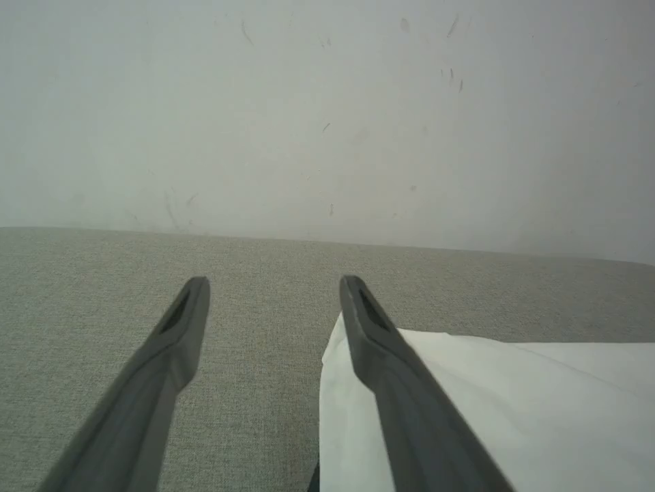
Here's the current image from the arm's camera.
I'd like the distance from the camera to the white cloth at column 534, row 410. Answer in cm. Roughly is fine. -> 23
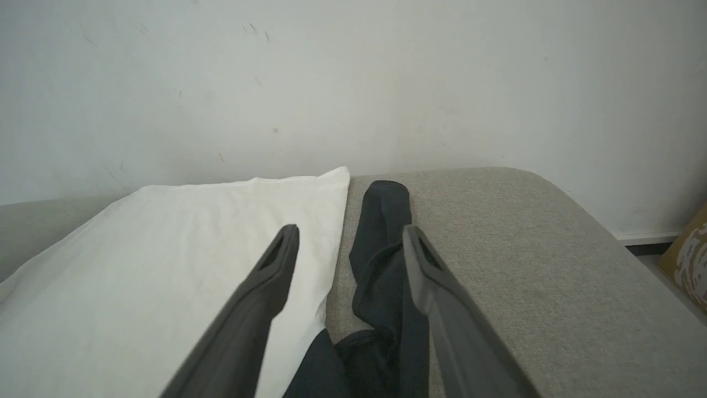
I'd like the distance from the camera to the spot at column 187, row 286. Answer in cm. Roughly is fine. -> 25
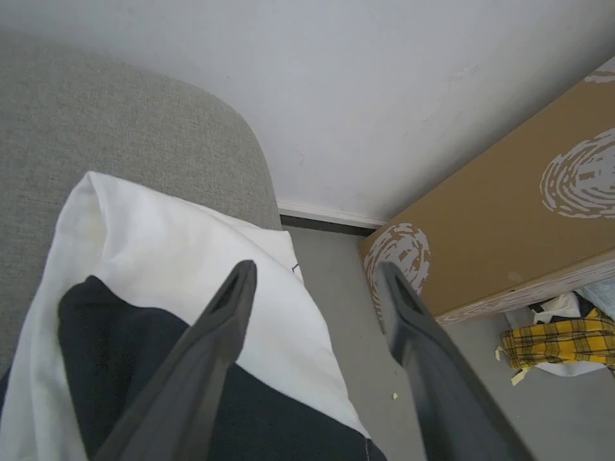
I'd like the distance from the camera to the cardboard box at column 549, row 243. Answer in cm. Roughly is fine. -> 49
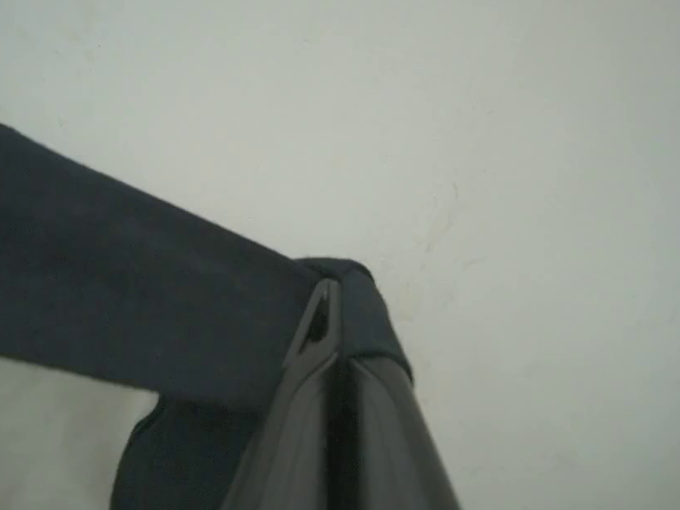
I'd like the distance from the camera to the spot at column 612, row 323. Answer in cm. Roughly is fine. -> 32
